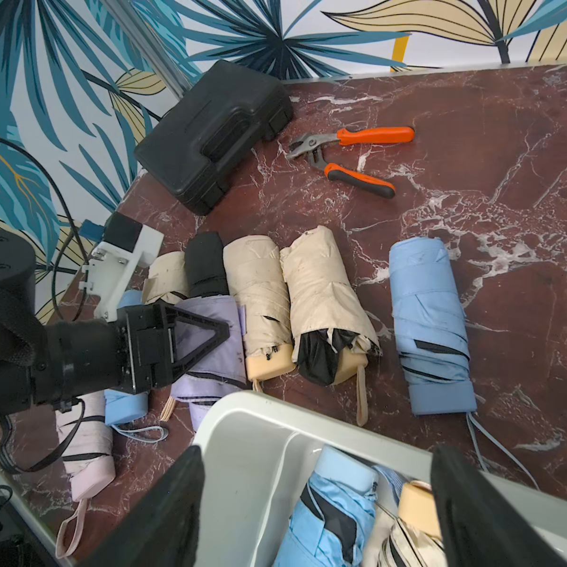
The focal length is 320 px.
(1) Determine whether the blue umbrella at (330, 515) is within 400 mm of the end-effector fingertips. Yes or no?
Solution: yes
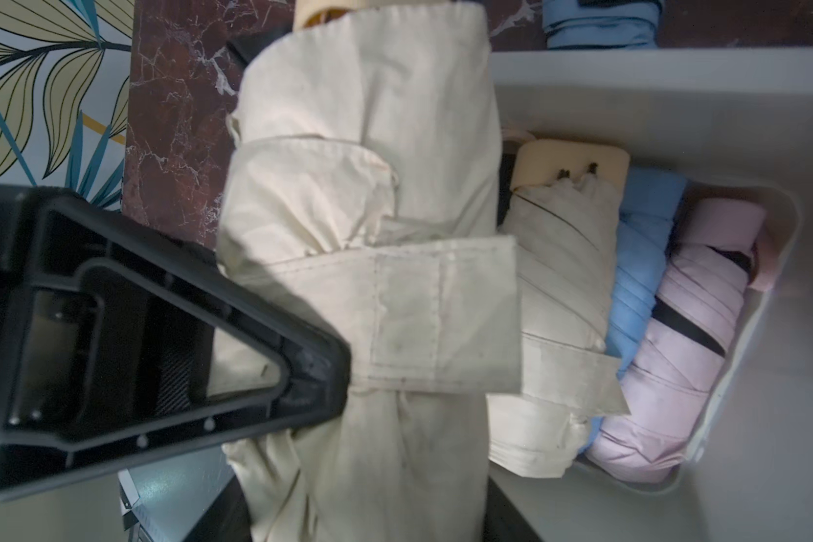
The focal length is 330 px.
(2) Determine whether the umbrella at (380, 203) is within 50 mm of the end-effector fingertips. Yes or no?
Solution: no
